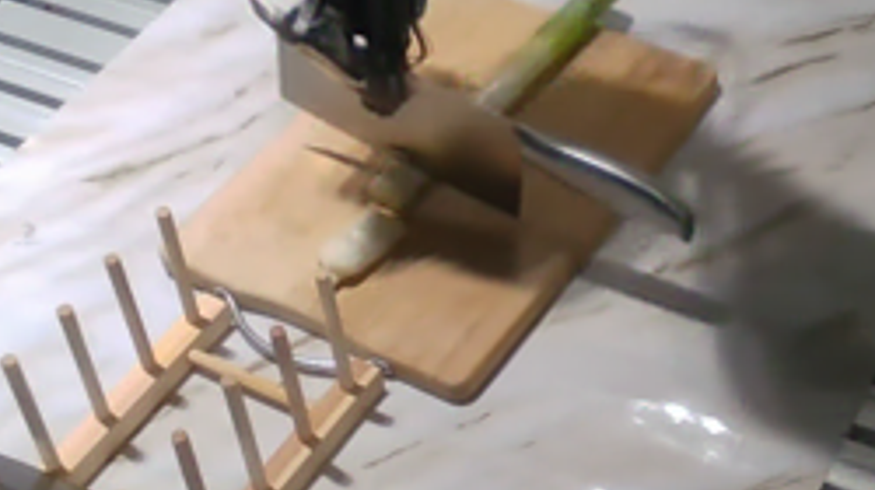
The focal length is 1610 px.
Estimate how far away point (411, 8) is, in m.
0.959
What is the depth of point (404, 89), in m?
0.983
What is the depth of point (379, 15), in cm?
91.9
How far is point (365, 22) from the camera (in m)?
0.917
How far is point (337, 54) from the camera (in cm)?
90.3
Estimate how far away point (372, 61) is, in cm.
93.7
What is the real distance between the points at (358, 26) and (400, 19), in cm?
3.3
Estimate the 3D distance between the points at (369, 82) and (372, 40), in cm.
3.6
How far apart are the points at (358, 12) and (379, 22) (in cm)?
1.5
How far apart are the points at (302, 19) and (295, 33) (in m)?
0.009
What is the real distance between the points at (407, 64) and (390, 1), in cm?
4.8
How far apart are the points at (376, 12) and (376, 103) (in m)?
0.066
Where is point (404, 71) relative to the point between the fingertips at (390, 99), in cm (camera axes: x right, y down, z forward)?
1.0, -1.5, -1.5
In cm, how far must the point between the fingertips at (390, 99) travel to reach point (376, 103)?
2.4
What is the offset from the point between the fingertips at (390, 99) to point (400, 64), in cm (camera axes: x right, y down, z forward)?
0.8, -1.9, -1.7
